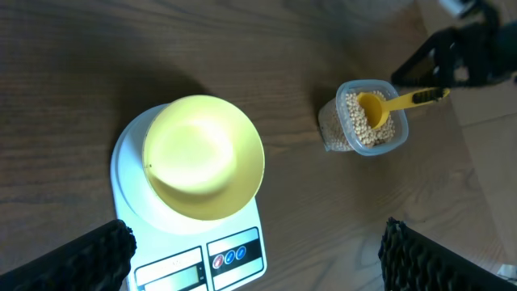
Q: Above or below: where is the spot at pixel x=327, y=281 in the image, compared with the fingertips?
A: Below.
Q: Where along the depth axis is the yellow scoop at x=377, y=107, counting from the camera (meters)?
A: ~0.431 meters.
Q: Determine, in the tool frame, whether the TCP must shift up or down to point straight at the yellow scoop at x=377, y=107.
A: Down.
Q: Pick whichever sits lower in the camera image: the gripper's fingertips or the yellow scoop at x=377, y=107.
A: The gripper's fingertips.
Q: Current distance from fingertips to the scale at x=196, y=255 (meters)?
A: ~0.213 meters.
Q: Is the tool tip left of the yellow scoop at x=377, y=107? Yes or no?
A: Yes.
